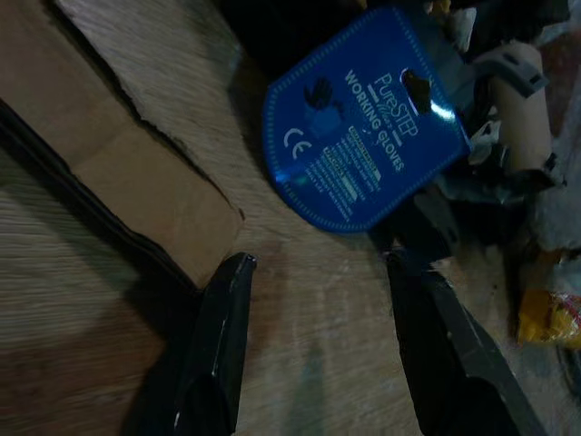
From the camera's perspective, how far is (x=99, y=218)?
82mm

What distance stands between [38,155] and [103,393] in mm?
52

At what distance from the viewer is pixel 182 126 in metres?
0.104

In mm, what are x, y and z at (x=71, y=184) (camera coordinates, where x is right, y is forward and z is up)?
(-46, 77, 7)

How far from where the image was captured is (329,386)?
0.132m

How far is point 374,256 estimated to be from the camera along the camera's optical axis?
0.167 m

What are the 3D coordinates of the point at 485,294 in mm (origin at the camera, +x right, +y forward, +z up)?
(151, 287, -61)

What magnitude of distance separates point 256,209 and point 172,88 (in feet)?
0.141

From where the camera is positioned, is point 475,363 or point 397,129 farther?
point 397,129

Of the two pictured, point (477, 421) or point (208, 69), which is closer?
point (477, 421)

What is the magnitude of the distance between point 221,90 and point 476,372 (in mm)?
101

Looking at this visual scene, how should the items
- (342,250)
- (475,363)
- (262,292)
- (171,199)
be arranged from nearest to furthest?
(475,363) < (171,199) < (262,292) < (342,250)

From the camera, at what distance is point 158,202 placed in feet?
0.285

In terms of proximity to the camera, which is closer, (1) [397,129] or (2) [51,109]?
(2) [51,109]

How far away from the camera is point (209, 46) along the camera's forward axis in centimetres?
11.6

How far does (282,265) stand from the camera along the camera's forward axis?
0.125 meters

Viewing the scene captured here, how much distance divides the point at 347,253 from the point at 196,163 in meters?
0.079

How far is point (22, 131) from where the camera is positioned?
0.072m

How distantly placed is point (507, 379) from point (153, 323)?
0.076 metres

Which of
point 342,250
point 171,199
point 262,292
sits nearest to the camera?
point 171,199

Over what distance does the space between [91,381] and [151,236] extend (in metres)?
0.033

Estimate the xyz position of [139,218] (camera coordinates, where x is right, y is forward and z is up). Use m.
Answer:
(-0.034, 0.082, 0.000)

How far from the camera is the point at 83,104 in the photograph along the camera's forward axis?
0.079 meters
